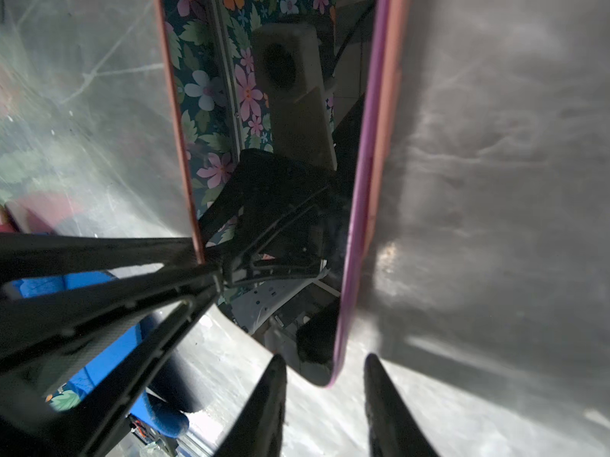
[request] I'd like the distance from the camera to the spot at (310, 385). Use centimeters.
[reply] 13.5 cm.
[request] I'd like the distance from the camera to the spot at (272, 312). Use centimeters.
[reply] 11.1 cm.
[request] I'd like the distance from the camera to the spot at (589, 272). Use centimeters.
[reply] 5.6 cm.
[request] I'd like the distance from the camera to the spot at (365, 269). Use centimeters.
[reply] 8.9 cm.
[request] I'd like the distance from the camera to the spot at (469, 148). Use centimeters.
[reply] 6.0 cm.
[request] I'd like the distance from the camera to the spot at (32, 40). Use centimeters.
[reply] 14.6 cm.
